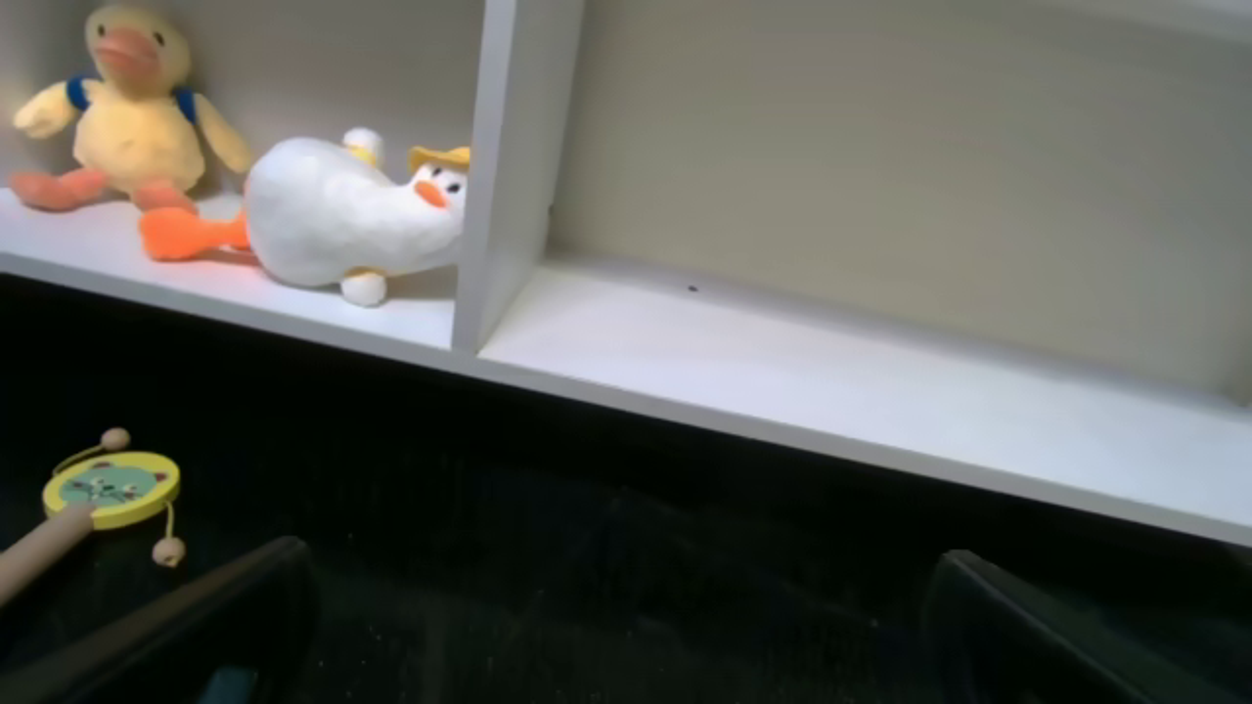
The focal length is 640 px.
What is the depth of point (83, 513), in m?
0.267
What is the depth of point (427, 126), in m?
0.425
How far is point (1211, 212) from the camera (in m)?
0.430
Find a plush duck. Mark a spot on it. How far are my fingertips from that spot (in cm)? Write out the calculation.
Where the fingertips would meet: pixel (624, 555), depth ≈ 9.9 cm
Plush duck: pixel (341, 227), depth ≈ 31.9 cm
Ahead = object depth - fingertip depth = 31.9 - 9.9 = 22.0 cm
Right of the fingertips ≈ -14.1 cm
Down from the fingertips ≈ -9.6 cm
Total distance = √(ahead² + right² + down²) = √(22.0² + (-14.1)² + (-9.6)²) = 27.8 cm
